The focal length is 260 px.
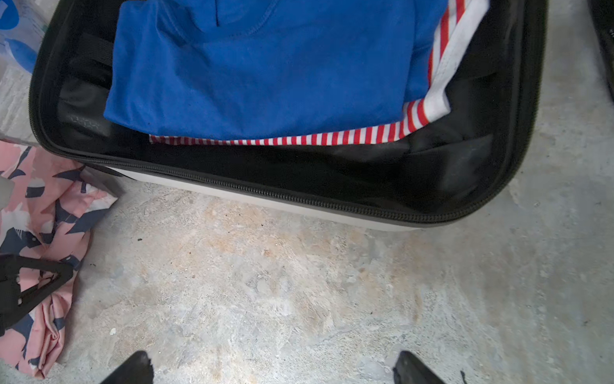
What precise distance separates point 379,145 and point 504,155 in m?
0.092

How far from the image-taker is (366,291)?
9.73 inches

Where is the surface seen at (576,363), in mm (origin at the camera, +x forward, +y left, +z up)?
(217, -195, -118)

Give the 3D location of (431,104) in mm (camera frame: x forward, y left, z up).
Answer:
(207, -85, 56)

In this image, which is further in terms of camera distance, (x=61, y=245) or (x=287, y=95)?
(x=61, y=245)

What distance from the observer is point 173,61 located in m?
0.241

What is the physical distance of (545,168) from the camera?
0.849 ft

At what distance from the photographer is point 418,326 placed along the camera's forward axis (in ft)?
0.770

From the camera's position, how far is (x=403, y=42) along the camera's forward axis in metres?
0.206

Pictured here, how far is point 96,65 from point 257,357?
0.322m

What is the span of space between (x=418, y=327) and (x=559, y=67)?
9.78 inches

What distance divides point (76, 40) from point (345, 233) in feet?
1.037

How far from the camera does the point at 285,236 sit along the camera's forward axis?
27.2cm

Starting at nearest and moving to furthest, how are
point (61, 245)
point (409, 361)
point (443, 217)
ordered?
1. point (409, 361)
2. point (443, 217)
3. point (61, 245)

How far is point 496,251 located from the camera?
245 millimetres

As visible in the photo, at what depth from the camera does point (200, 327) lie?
0.841ft

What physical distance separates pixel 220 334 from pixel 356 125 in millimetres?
228

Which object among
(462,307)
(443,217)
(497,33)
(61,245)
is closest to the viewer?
(443,217)

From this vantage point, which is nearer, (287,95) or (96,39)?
(287,95)

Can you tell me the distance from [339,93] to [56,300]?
0.383m

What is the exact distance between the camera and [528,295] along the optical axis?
233 mm

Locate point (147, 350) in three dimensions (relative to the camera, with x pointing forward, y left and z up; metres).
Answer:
(0.256, 0.176, -0.164)
